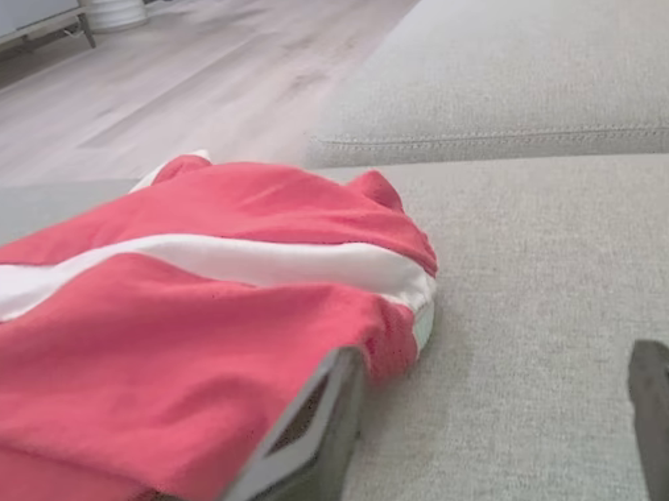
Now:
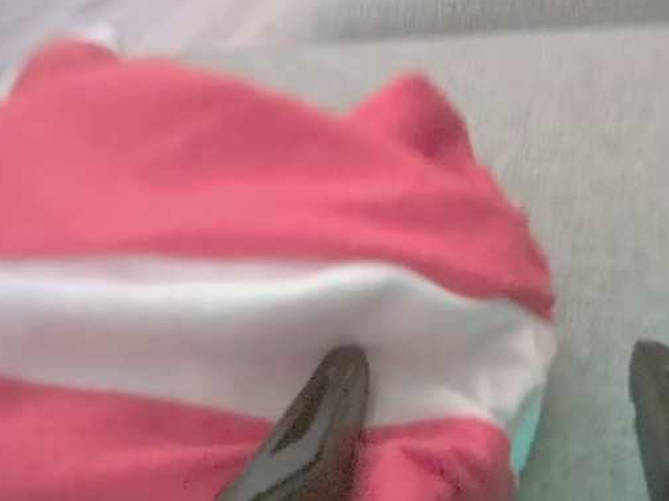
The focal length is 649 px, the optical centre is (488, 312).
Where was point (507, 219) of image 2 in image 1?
[416, 234]
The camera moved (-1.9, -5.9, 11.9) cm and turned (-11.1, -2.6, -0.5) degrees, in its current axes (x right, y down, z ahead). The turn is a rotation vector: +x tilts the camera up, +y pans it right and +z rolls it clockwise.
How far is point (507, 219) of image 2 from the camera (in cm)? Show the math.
Same point in image 1: (416, 234)
Lens distortion: small
Corrected for the turn = (416, 234) rotated by (11.1, 2.6, 0.5) degrees = (445, 102)
Shift in y = 102 - 219 = -117 px
Pixels from centre = 102 - 312 = -210 px
Depth = (focal length · move down - pixels from centre · move ahead) / shift = (649 · (-5.9) - (-210) · 11.9) / (-117) = (-3829.1 - (-2499)) / (-117) = -1330.1 / (-117) = 11.4 cm
